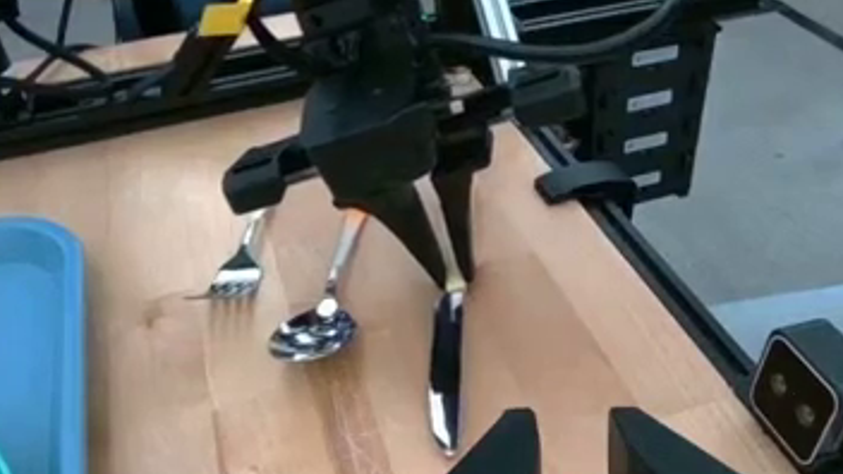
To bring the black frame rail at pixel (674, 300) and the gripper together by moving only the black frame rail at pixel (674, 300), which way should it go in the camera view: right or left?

Left.

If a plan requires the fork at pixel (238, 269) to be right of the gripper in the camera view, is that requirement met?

No.

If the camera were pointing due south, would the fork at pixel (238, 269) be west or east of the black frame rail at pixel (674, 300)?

East.

